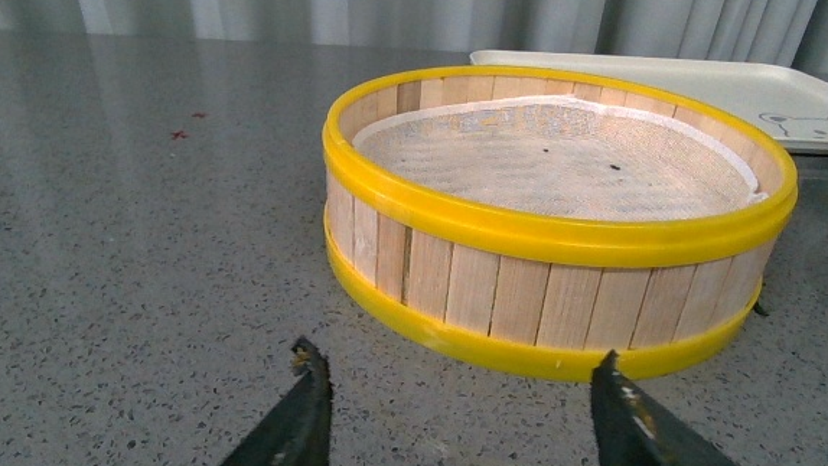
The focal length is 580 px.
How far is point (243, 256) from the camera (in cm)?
28.3
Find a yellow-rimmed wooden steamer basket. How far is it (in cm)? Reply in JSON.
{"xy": [511, 290], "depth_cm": 20.2}
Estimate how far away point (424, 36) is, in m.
0.73
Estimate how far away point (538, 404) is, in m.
0.21
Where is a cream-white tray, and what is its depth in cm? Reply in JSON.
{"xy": [805, 111], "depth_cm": 57.1}
